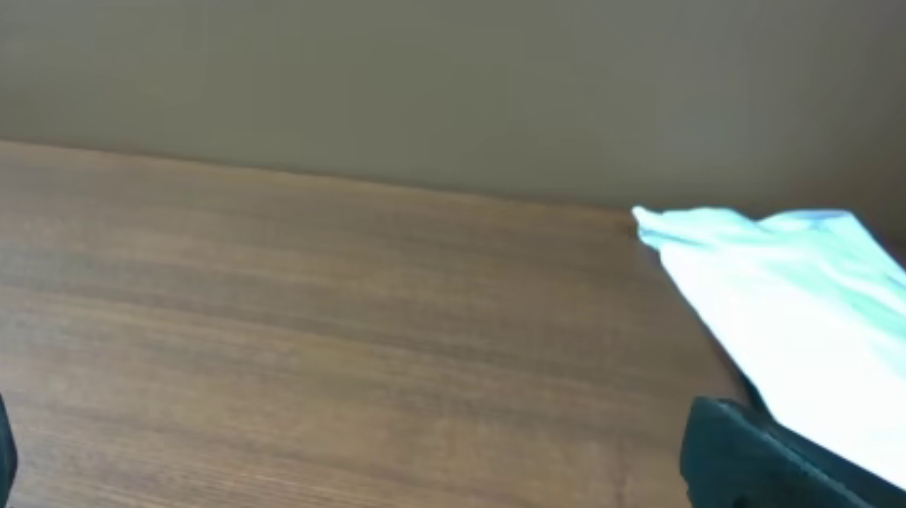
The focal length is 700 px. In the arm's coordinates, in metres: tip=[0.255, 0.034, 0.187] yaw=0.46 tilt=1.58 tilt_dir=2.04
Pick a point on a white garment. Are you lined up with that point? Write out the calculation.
White garment: pixel (883, 375)
Going straight down, the gripper lands: below the image
Error right in the image ~ 0.299 m
Error up in the image ~ 0.241 m
Image right, in the arm's axes = (cos(yaw), sin(yaw)) = (cos(0.46), sin(0.46)) = (0.896, 0.444)
Image up, in the arm's axes = (-sin(yaw), cos(yaw)) = (-0.444, 0.896)
Move = error right * image right + error up * image up = 0.299 * (0.896, 0.444) + 0.241 * (-0.444, 0.896) = (0.161, 0.349) m
New position = tip + move = (0.255, 0.034) + (0.161, 0.349) = (0.416, 0.383) m
Distance to move = sqrt(0.161**2 + 0.349**2) = 0.384 m
Lined up (within 0.02 m)? 0.384 >= 0.02, so no
